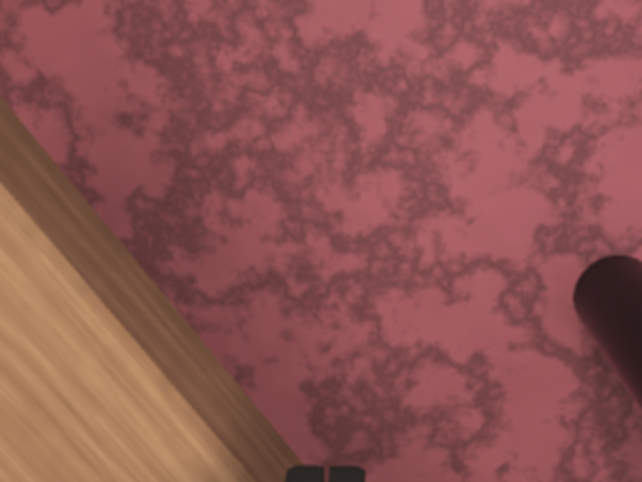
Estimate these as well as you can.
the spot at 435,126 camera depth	76 centimetres
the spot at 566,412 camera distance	83 centimetres
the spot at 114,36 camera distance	77 centimetres
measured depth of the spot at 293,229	80 centimetres
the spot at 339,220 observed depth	80 centimetres
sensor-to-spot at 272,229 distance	80 centimetres
